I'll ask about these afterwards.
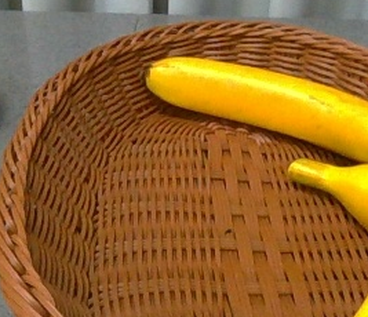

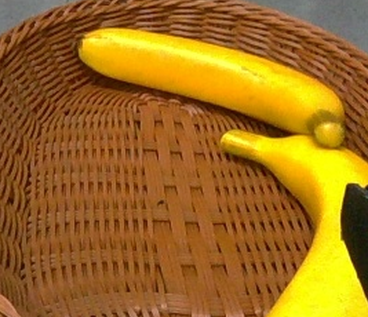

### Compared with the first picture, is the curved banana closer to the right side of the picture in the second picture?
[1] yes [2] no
2

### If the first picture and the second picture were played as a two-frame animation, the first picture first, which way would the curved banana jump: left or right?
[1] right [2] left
2

